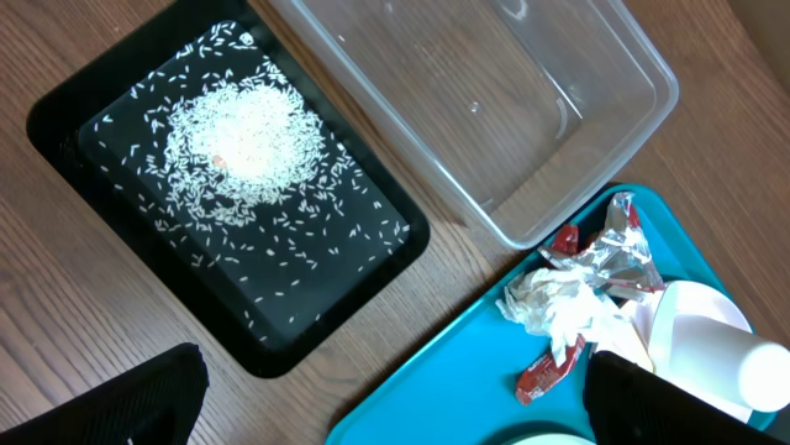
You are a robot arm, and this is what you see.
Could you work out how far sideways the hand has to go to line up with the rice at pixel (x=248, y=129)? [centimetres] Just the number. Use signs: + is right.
-13
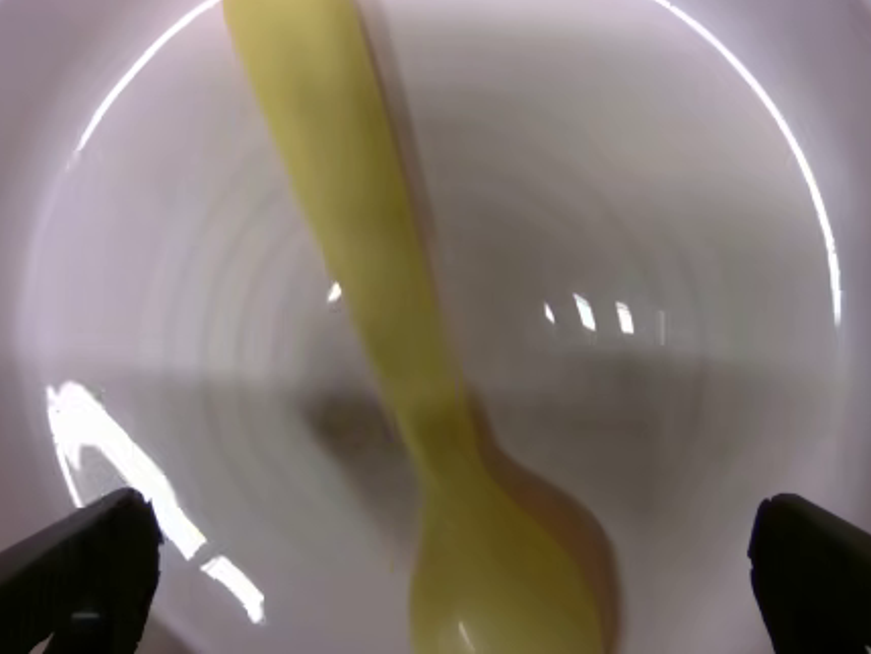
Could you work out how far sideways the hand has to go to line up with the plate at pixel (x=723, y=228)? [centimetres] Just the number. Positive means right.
+5
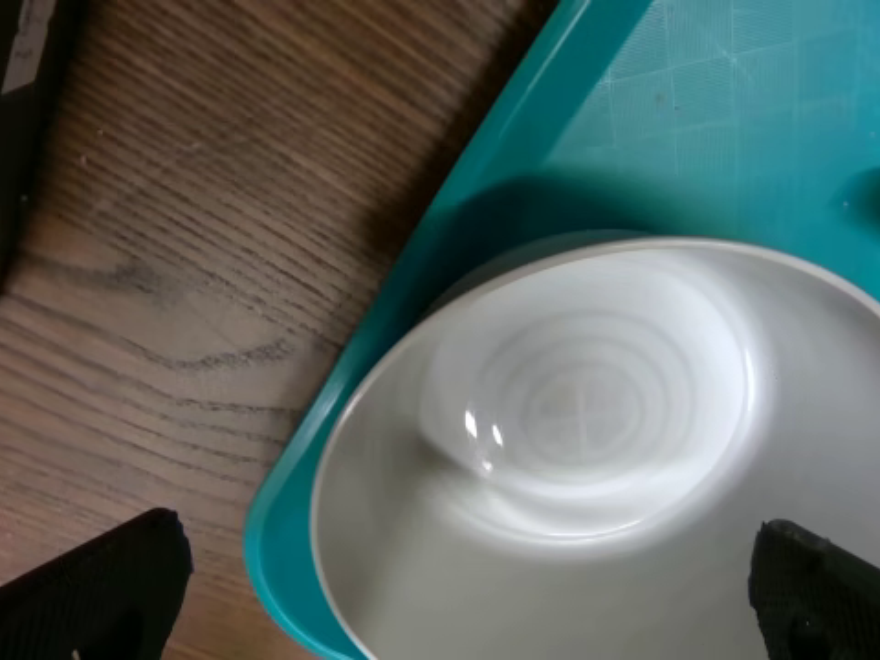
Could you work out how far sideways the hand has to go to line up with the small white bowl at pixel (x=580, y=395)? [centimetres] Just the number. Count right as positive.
+3
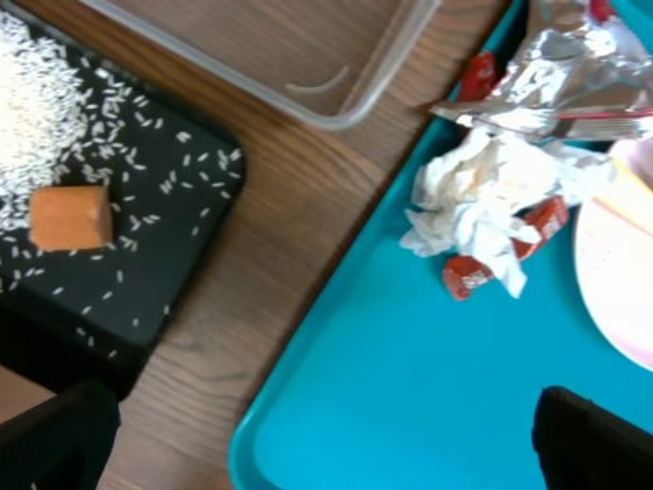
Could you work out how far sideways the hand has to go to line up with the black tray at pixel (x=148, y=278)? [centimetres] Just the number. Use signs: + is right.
-11
